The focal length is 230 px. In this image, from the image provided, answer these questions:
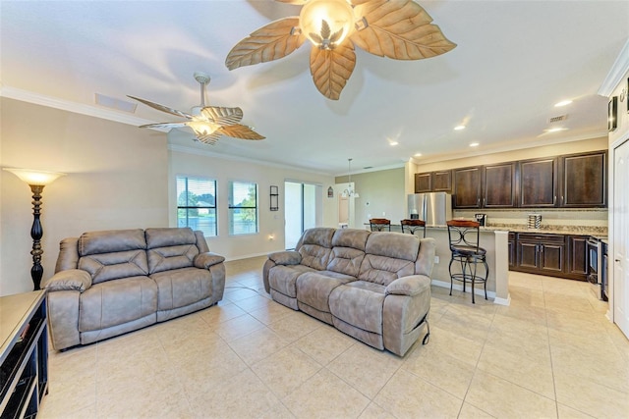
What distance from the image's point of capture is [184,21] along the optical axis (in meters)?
1.68

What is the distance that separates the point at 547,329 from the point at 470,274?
3.60 feet

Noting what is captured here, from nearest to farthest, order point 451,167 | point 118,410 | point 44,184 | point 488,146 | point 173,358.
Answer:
1. point 118,410
2. point 173,358
3. point 44,184
4. point 488,146
5. point 451,167

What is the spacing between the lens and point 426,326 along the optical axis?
256 centimetres

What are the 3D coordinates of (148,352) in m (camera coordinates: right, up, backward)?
(-1.52, -1.32, -2.15)

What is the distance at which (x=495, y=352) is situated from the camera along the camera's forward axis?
6.92 feet

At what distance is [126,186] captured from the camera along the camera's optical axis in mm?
3523

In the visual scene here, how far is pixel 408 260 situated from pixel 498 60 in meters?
2.10

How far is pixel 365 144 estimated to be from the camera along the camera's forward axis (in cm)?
490

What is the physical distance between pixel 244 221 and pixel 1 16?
4.87 metres

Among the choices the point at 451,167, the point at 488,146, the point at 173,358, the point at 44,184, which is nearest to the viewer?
the point at 173,358

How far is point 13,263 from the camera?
108 inches

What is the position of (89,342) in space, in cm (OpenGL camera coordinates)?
(-217, -129, -225)

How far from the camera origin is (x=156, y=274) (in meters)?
2.88

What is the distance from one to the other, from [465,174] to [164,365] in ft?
21.3

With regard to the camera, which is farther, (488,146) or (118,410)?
(488,146)

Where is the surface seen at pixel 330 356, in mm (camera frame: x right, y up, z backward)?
(144, -1305, -2068)

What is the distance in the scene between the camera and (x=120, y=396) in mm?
1658

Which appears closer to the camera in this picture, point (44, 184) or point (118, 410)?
point (118, 410)

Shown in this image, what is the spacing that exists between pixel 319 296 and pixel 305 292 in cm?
24

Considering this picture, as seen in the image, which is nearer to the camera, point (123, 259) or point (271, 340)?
point (271, 340)

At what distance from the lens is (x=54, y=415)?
151 centimetres

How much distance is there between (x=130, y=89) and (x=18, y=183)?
1785 millimetres
